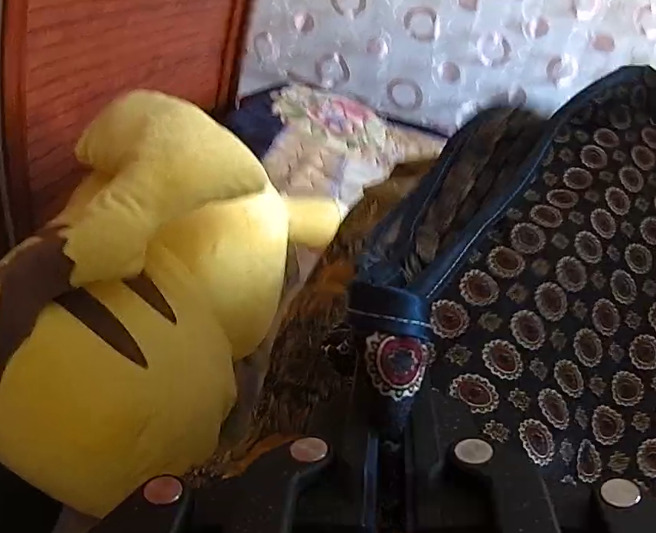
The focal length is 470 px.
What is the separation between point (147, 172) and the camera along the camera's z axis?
0.336 metres

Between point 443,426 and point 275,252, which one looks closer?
point 443,426

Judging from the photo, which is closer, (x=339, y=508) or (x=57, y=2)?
(x=339, y=508)

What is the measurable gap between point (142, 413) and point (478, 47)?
77.22 inches

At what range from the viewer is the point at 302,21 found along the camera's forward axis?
1.902 meters

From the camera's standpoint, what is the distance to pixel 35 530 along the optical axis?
318 mm

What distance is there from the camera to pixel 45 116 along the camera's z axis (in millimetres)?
540

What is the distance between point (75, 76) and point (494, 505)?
711mm

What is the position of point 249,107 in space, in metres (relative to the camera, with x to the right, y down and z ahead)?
(-0.195, -0.374, 1.077)

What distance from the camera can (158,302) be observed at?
0.366 m

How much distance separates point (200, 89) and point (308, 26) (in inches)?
44.62

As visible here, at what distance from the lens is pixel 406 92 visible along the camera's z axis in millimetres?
1965

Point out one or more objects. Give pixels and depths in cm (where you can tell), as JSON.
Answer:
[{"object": "patterned garment", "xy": [597, 326]}, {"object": "plush", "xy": [122, 326], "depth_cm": 32.3}]

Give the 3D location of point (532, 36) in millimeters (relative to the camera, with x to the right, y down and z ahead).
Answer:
(844, -979, 1702)

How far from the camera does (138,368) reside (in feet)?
1.025

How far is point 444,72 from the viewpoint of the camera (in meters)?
1.880

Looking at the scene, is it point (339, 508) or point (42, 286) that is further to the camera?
point (42, 286)
